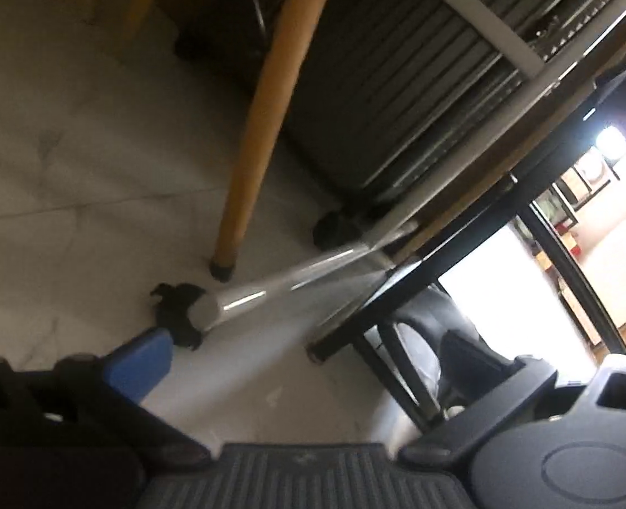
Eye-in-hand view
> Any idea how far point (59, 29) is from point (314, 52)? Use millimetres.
398mm
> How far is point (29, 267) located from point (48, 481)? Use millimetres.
288mm
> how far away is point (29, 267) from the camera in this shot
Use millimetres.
269mm
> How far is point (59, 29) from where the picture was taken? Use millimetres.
475mm
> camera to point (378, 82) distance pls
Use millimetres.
490mm
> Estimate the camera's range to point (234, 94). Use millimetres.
725mm
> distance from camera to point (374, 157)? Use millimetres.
514mm
